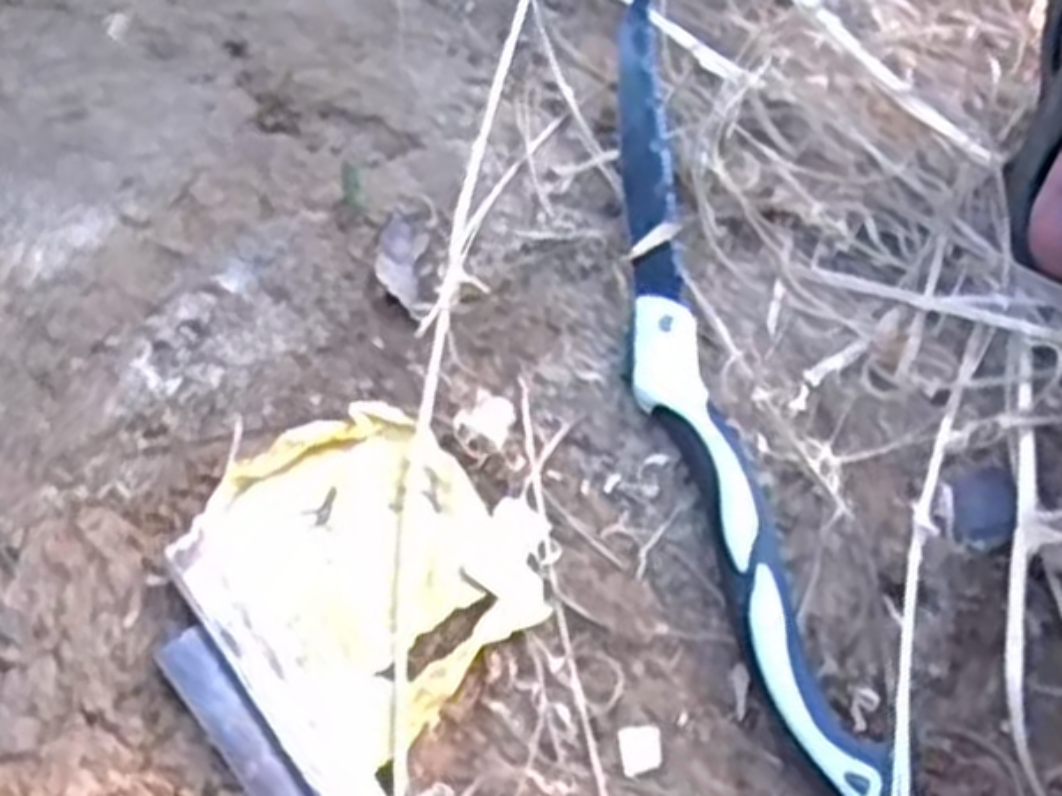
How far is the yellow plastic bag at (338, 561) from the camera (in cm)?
78.8
